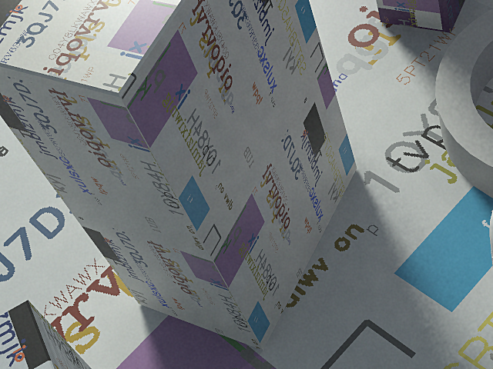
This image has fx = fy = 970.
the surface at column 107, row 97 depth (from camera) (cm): 27.4
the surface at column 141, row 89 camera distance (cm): 27.8
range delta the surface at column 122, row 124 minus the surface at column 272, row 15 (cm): -5.1
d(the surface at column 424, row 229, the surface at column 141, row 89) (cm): 17.9
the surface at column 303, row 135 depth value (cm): 38.1
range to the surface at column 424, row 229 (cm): 41.4
